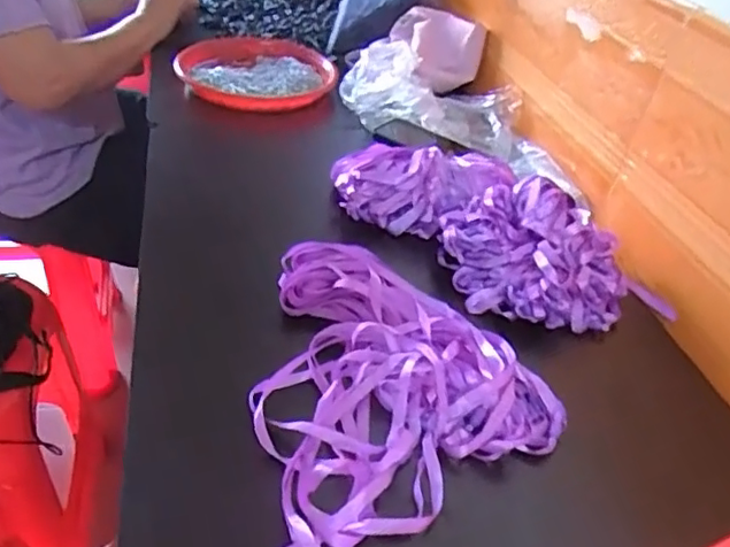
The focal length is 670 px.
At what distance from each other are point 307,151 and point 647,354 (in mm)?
553

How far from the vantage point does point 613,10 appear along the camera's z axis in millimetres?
734

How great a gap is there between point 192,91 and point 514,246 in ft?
1.898

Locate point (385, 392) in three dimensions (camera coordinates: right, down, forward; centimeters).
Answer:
(1.6, 9.4, 52.8)

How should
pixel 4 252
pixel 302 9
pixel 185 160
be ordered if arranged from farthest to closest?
pixel 4 252
pixel 302 9
pixel 185 160

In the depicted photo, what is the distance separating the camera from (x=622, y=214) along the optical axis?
2.683 ft

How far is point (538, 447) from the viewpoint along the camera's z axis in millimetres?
513

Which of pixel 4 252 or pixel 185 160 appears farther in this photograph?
pixel 4 252

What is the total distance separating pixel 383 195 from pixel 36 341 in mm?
551

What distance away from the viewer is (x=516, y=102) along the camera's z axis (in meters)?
0.953

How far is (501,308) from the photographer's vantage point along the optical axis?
63.9 cm

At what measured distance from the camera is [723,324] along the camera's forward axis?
704mm

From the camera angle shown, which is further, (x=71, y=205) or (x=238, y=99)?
(x=71, y=205)

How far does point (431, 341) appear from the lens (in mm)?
582

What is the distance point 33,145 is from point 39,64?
0.154 m

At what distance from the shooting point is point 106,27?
1.081 meters

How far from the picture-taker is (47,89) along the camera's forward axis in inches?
39.12

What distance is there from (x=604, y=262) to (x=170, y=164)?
58.2 centimetres

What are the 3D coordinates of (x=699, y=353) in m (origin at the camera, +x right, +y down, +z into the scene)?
(0.315, 0.076, 0.660)

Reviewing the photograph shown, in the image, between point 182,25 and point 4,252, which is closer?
point 182,25

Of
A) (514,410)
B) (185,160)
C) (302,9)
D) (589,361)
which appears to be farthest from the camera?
(302,9)

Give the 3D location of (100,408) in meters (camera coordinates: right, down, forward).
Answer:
(-0.574, 0.294, 1.407)

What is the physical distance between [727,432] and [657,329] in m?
0.120
